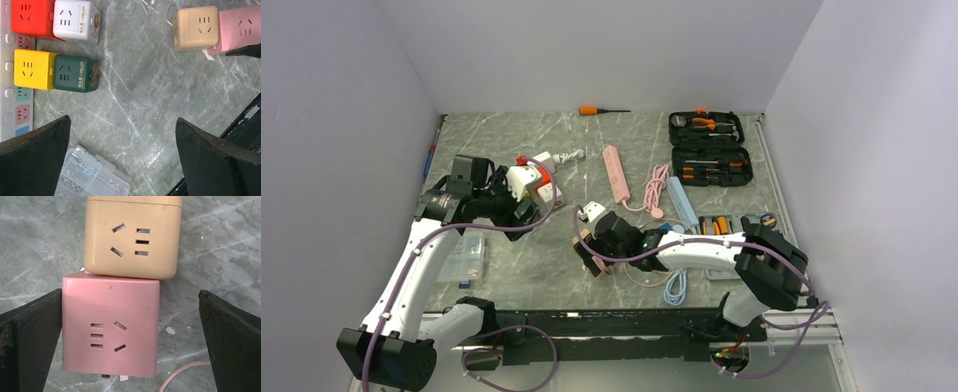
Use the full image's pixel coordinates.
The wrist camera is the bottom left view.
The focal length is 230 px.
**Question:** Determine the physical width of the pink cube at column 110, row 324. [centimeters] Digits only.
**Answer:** 5.7

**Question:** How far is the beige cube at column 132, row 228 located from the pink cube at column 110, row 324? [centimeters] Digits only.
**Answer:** 5.8

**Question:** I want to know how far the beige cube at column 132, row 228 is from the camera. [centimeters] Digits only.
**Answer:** 12.9

